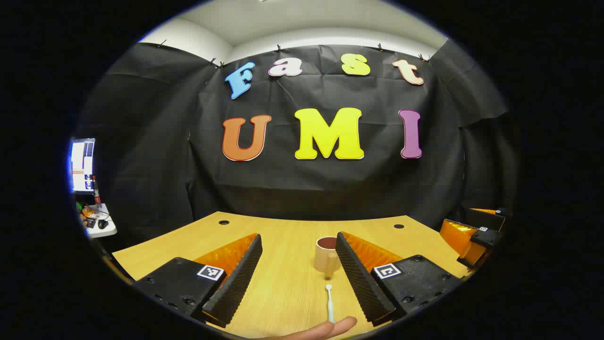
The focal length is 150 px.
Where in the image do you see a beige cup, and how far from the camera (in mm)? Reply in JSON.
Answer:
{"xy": [327, 254], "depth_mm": 289}

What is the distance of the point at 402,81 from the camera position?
646 millimetres

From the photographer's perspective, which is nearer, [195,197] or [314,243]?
[314,243]

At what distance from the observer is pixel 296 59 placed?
720 millimetres

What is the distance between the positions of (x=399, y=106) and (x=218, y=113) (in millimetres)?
1063

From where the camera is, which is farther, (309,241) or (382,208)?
(382,208)

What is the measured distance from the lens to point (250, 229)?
22.13 inches

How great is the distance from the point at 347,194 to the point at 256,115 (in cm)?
65.8

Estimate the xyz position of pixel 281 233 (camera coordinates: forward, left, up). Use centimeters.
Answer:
(54.5, 7.4, -26.5)

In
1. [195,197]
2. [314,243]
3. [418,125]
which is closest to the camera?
[314,243]

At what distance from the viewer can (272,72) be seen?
2.348 feet

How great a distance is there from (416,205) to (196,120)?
1.385 metres

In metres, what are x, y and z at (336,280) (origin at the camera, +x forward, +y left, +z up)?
(0.264, -0.086, -0.287)

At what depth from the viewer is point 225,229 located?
534 mm

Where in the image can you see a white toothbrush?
(330, 304)

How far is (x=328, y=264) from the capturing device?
0.271m

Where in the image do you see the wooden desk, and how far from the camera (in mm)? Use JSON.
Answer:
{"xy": [283, 236], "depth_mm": 517}

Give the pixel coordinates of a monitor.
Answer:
(84,165)

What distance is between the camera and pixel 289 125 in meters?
0.728

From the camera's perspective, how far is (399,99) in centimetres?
65.0

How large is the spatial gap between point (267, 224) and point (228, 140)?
0.538 metres
